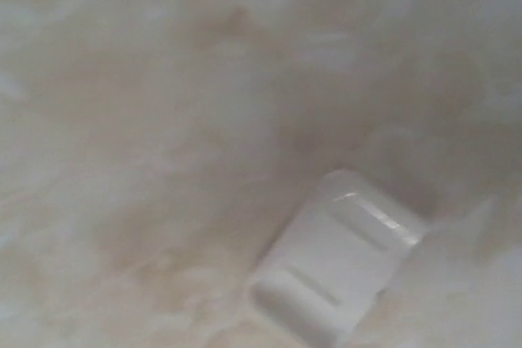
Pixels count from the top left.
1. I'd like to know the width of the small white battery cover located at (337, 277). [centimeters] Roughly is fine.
4 centimeters
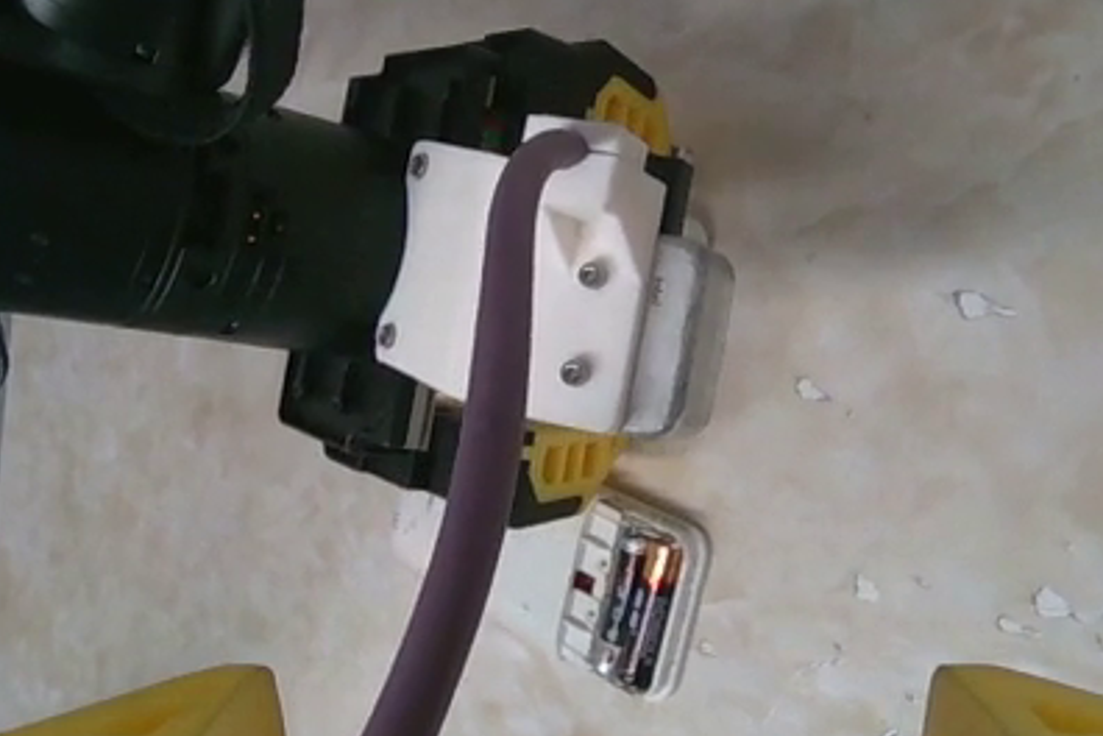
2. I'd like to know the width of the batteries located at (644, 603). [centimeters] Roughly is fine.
2 centimeters
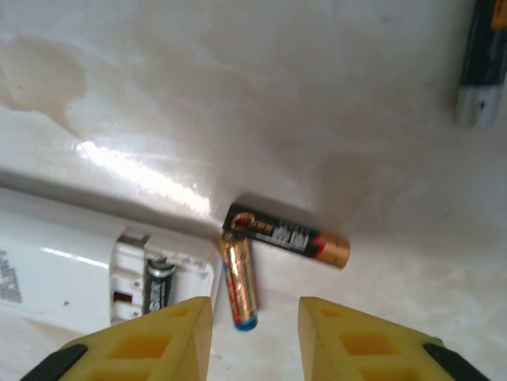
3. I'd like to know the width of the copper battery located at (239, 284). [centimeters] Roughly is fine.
1 centimeter
